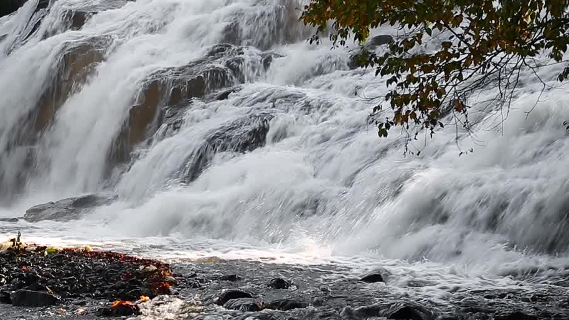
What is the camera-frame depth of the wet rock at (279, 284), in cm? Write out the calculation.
Edge pixels: (266, 284), (292, 285)
True span across the line of sight ≈ 34.7 cm
Apparent span = sqrt((292 - 266)^2 + (285 - 284)^2) = 26 px
Focal length ≈ 860 px
Distance = focal length * true span / apparent span = 860 * 34.7 / 26 = 1147.8 cm
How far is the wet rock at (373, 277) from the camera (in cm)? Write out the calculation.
Edge pixels: (360, 277), (387, 276)
True span across the line of sight ≈ 35.9 cm
Apparent span = sqrt((387 - 360)^2 + (277 - 276)^2) = 27 px
Distance = focal length * true span / apparent span = 860 * 35.9 / 27 = 1143.5 cm
